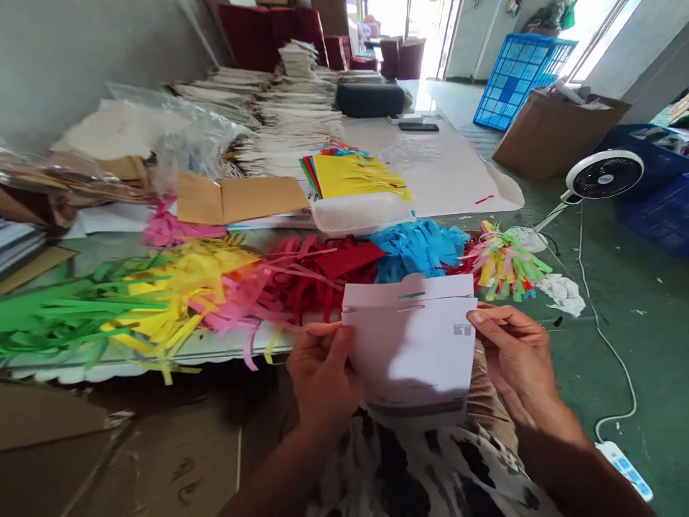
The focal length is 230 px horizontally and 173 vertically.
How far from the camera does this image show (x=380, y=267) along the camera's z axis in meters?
0.433

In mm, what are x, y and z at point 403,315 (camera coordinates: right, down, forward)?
(65, 85, 244)

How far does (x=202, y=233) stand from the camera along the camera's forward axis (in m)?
0.548

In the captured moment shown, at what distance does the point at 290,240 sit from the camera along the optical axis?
19.90 inches

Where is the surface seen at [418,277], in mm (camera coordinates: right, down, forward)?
(73, 25, 217)

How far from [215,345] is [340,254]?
0.873 feet

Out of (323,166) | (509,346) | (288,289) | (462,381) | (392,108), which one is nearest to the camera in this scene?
(509,346)

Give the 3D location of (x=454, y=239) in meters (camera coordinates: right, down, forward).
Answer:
(0.230, -0.053, 0.443)

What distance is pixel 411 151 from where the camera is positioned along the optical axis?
0.729 m

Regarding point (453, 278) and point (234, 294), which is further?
point (234, 294)

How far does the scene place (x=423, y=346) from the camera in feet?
0.835

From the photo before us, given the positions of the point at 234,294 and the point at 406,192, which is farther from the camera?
the point at 406,192

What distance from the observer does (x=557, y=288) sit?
342 mm

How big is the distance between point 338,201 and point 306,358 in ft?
1.271

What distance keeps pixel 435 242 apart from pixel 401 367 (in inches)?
11.40

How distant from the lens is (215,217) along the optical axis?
48.9cm

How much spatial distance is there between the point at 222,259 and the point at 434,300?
0.362m

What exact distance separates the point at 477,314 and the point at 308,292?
0.263 m

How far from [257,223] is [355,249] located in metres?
0.246

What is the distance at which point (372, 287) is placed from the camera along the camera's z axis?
0.738ft

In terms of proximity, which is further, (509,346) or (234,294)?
(234,294)

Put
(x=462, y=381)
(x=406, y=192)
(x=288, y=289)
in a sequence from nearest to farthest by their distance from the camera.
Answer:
(x=462, y=381)
(x=288, y=289)
(x=406, y=192)

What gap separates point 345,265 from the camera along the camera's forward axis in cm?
41.2
